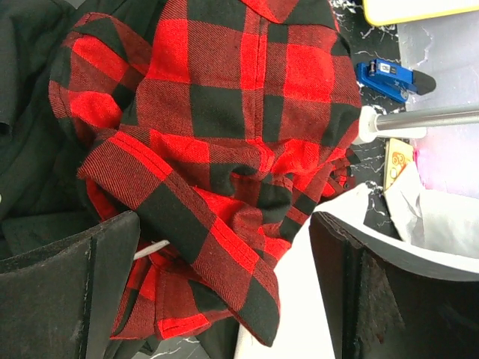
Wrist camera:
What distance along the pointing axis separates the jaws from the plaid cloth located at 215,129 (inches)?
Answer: 3.3 in
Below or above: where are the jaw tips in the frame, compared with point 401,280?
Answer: above
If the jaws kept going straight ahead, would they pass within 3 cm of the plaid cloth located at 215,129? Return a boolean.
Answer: true
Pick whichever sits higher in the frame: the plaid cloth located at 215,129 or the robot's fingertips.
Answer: the plaid cloth located at 215,129
